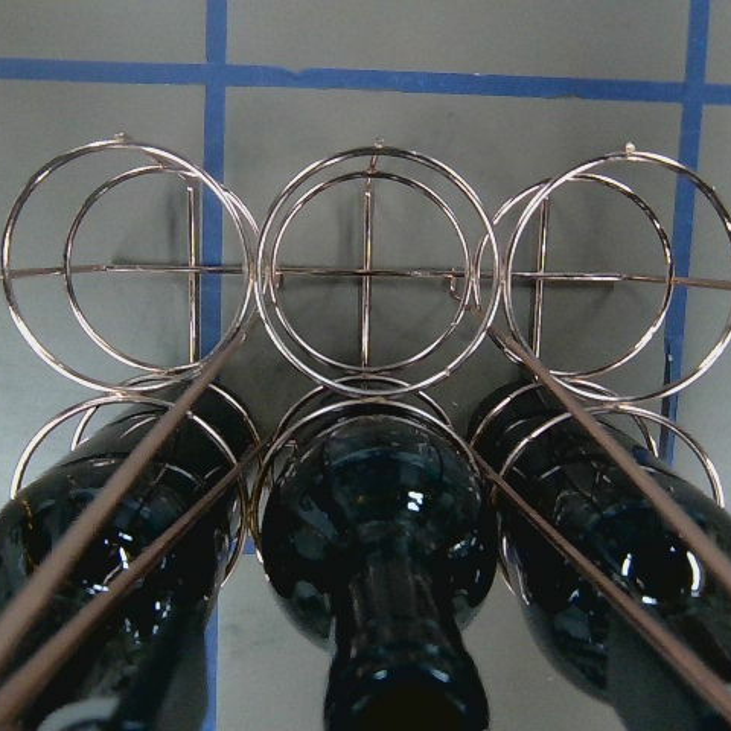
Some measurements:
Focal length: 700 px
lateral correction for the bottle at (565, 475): Right
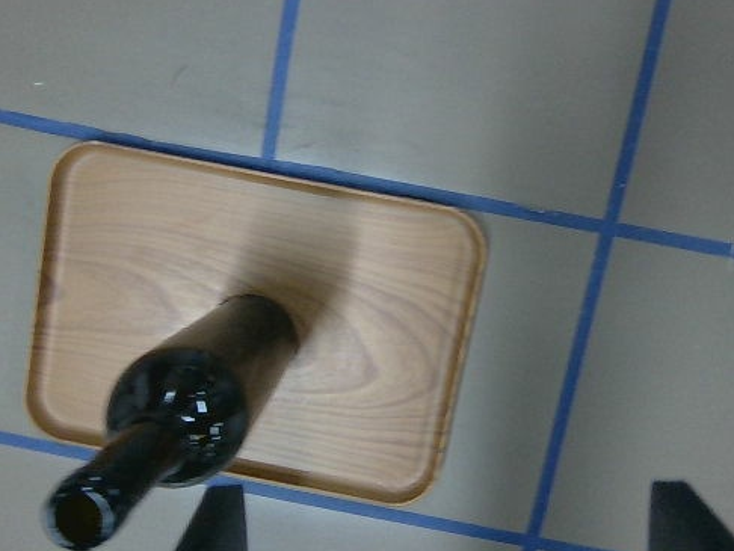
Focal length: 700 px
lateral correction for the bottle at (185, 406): Left
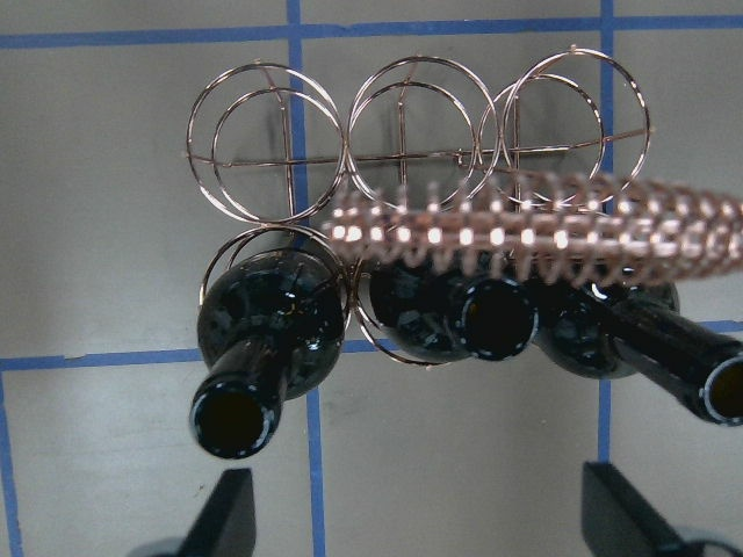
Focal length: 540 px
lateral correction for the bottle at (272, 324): Left
